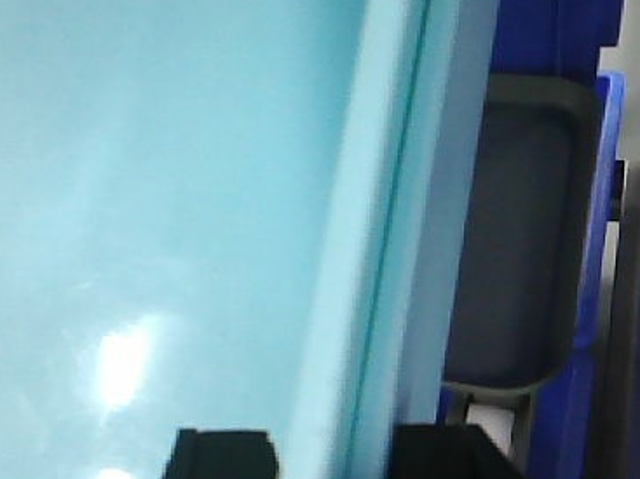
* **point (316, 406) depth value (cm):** 10
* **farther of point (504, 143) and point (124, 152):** point (504, 143)
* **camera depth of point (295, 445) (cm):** 10
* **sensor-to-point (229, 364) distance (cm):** 18
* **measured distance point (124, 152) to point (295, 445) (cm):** 11
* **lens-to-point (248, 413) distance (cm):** 18
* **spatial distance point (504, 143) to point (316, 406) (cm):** 41
